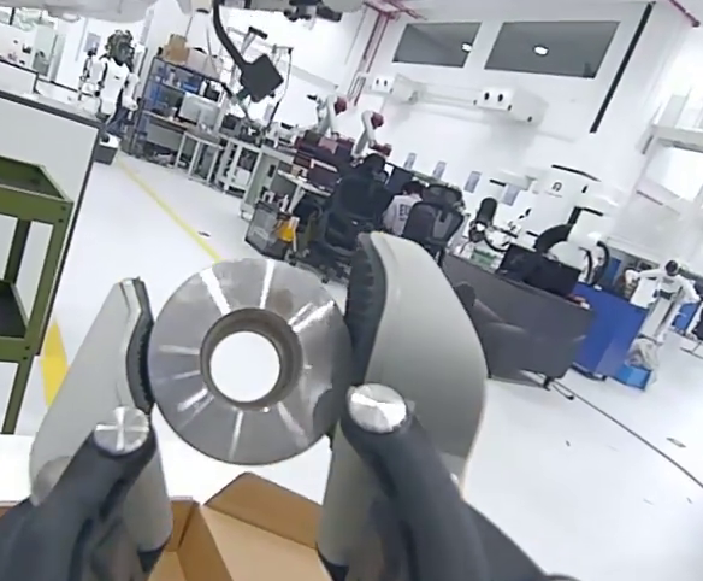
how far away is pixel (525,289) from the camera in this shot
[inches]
about 136.0 inches
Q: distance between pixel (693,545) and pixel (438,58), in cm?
about 557.7 centimetres
